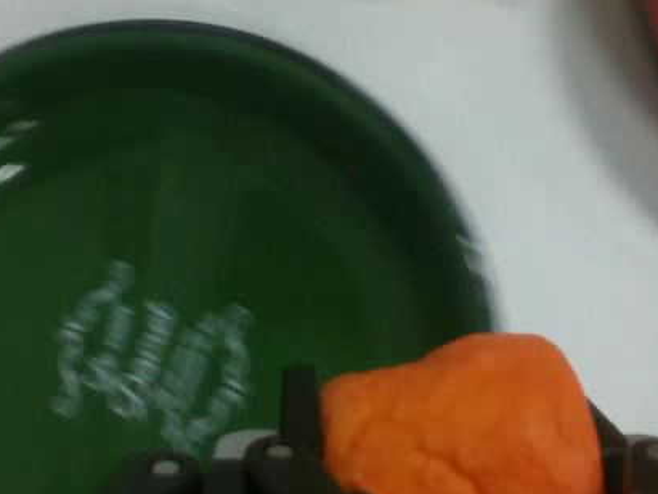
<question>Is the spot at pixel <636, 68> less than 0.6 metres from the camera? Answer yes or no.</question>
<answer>Yes</answer>
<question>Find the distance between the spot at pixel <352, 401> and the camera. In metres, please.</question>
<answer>The depth is 0.155 metres.</answer>
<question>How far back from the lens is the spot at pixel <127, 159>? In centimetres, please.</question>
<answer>It's about 32.7 centimetres away.</answer>
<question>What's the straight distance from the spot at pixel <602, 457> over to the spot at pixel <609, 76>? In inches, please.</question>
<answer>It's about 8.4 inches.</answer>
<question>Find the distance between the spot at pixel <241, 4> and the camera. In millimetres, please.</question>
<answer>I'd say 338 millimetres.</answer>
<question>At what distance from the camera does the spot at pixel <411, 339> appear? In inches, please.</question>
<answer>It's about 12.2 inches away.</answer>
